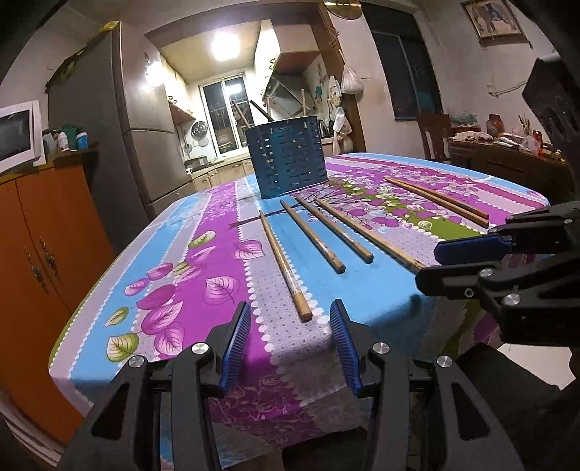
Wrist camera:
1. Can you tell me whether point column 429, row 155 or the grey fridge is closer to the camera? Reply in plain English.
Point column 429, row 155 and the grey fridge differ in depth, and the closer of them is the grey fridge.
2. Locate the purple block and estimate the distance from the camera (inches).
I can't tell, because I don't see any purple block.
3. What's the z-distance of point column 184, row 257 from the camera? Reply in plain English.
The z-distance from the camera to point column 184, row 257 is 10.4 inches.
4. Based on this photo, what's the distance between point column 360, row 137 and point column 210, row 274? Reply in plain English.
The estimated distance from point column 210, row 274 to point column 360, row 137 is 66.9 inches.
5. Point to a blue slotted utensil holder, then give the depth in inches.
column 288, row 165, 15.7 inches
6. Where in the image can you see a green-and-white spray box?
I can't tell, because I don't see any green-and-white spray box.
